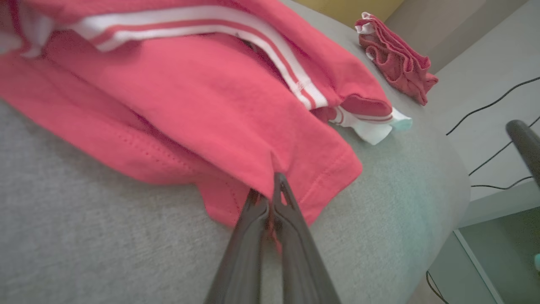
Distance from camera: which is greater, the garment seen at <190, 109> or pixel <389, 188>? pixel <389, 188>
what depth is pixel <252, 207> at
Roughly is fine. 8 centimetres
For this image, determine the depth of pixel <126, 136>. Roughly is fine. 9 centimetres
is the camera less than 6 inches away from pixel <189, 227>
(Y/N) Y
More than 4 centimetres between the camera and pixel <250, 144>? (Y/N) Y
